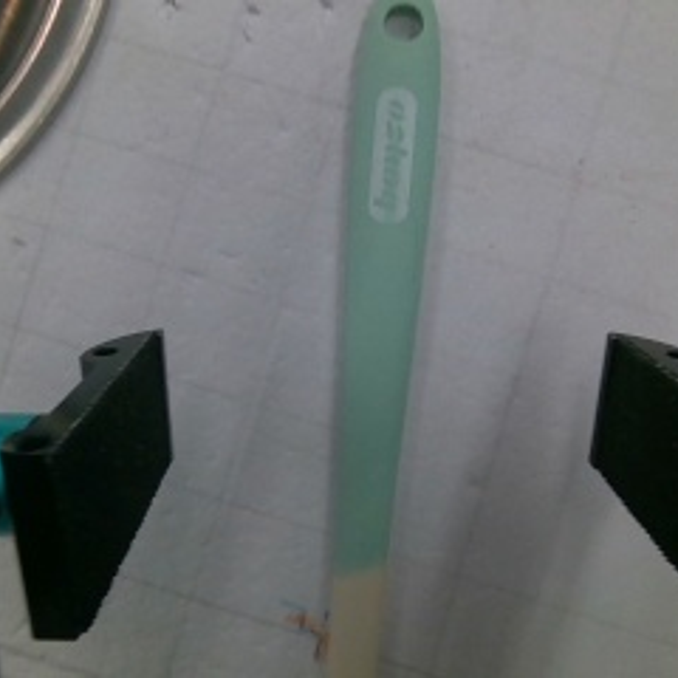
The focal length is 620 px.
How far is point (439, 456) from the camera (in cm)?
11.6
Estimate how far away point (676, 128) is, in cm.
11.6
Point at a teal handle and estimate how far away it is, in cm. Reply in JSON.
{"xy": [379, 351], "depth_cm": 11.4}
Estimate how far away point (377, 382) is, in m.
0.114
